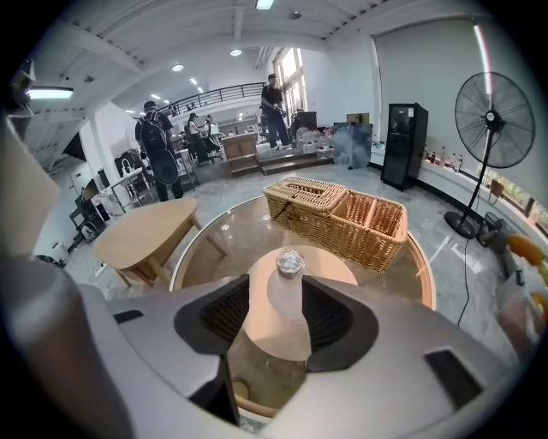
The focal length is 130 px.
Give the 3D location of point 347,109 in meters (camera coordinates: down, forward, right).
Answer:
(-2.396, 2.200, 1.588)

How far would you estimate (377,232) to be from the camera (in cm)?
18.4

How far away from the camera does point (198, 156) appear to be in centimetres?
294.1

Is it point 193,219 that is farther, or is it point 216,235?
point 193,219

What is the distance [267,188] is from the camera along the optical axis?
0.350 metres

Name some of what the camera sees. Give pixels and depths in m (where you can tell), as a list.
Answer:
- pale wooden disc (278, 330): 0.359 m
- small container (288, 265)
- wicker basket (336, 217): 0.230 m

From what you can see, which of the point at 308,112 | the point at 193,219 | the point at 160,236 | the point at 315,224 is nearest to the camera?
the point at 315,224

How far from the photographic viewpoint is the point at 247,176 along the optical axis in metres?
2.523

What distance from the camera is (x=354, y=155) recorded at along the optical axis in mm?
2050

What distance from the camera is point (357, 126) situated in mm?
1763

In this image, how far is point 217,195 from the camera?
1.953m

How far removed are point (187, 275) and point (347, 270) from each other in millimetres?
582

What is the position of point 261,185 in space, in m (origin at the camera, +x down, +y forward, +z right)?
(-0.477, 1.978, -0.228)

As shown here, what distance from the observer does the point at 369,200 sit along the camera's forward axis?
27.2 centimetres

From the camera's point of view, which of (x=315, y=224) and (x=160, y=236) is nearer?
(x=315, y=224)

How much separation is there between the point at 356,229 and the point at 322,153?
2889 mm

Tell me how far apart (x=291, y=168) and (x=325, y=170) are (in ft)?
2.144

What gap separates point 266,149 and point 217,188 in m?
1.491
